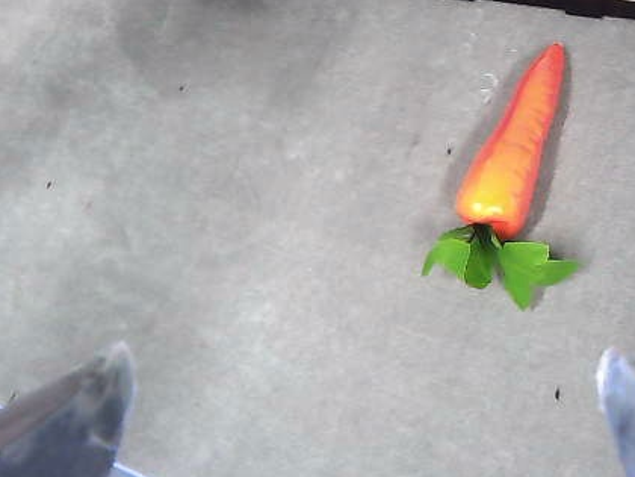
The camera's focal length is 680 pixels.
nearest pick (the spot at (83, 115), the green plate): Green plate not found
